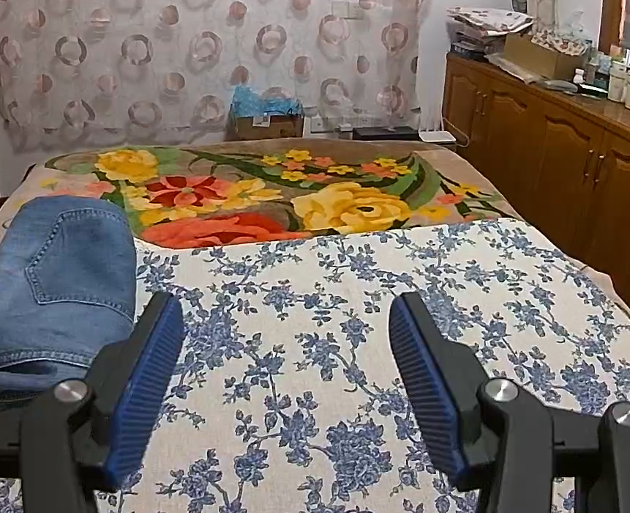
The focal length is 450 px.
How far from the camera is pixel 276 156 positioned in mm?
1450

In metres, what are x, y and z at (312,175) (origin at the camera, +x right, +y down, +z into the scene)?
(-0.006, -0.244, 1.349)

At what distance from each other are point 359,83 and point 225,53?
0.69 m

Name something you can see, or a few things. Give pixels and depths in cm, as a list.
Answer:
- floral blanket (293, 199): 121.9 cm
- blue-flowered white cloth (329, 397): 36.1 cm

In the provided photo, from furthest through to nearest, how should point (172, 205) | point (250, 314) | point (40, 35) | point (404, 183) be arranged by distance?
point (40, 35), point (404, 183), point (172, 205), point (250, 314)

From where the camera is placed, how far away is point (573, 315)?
17.46 inches

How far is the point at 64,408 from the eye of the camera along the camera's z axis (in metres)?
0.07

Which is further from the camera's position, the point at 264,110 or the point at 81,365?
the point at 264,110

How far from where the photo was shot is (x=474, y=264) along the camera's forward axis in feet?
1.71

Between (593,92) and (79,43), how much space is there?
91.27 inches

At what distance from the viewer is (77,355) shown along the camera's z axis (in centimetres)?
30.7

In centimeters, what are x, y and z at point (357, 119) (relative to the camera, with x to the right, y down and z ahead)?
(22.3, -69.6, 223.6)

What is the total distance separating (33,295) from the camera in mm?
368

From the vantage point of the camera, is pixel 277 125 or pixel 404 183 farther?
pixel 277 125

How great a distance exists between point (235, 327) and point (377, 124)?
202.6 centimetres

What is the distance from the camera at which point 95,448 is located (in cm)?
6.7

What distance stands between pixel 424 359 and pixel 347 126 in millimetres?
2262

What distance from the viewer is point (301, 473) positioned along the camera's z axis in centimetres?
30.2
